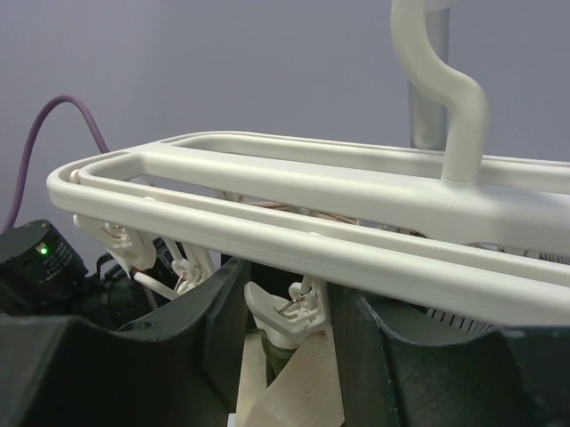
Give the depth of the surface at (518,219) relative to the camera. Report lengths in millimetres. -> 110 millimetres.
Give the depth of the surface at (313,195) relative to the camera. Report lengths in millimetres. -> 139 millimetres.
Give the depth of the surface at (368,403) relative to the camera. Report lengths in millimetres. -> 71 millimetres.
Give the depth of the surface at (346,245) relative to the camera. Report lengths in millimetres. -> 103 millimetres.
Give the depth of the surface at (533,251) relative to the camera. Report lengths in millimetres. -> 112 millimetres.
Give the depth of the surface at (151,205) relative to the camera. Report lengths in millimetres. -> 129 millimetres.
